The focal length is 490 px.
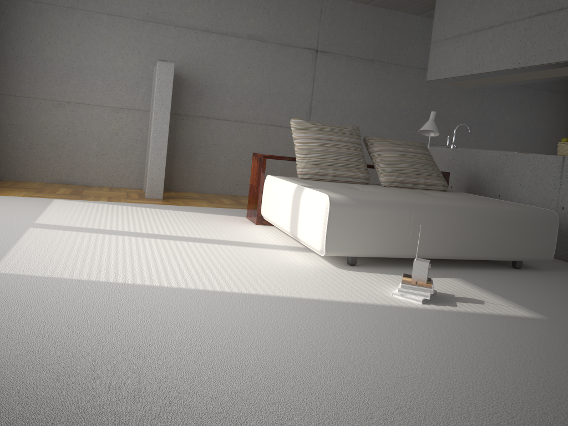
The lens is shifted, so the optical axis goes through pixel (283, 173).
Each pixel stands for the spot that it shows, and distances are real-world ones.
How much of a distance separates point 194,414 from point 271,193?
3.18 m

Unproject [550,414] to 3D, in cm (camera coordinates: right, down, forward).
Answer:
(94, 85, 173)

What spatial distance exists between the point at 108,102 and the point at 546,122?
300 inches

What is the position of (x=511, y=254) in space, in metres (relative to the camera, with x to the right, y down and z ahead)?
(1.86, 0.66, 3.99)

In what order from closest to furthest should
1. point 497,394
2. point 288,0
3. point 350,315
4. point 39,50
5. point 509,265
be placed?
point 497,394, point 350,315, point 509,265, point 39,50, point 288,0

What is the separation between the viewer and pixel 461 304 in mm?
2943

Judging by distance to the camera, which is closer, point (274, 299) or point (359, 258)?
point (274, 299)

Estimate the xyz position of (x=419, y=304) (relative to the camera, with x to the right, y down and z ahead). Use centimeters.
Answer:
(79, 76, 286)

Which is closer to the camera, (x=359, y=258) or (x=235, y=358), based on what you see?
(x=235, y=358)

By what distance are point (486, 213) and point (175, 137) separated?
4.49 m

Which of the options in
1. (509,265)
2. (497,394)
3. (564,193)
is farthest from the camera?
(564,193)

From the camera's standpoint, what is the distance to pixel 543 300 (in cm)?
322

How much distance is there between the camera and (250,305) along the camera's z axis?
254 centimetres

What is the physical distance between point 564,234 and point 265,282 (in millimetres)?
3361

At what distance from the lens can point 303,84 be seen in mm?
7502

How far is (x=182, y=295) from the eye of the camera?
8.48 feet

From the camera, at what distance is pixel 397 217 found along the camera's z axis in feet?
11.9

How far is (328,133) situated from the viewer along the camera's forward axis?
4975mm

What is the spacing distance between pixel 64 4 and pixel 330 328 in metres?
5.85

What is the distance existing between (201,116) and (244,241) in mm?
3380

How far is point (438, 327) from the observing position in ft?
8.21

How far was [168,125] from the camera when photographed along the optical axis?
5995 millimetres

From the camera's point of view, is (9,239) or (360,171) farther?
(360,171)
